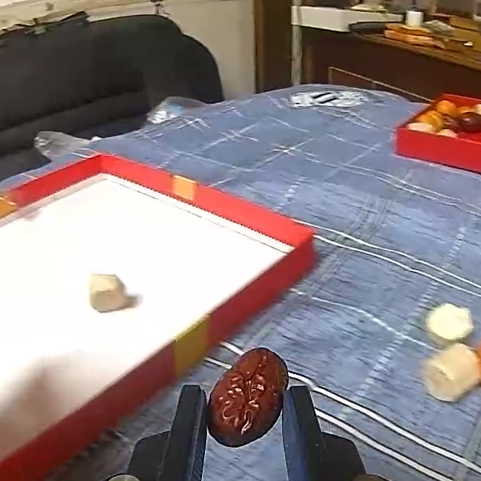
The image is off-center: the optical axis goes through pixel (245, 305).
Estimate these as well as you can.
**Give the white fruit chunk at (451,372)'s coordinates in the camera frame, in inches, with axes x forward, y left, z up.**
(8.4, -4.3, -1.6)

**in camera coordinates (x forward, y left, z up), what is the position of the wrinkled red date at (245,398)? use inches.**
(4.5, 0.0, -1.1)

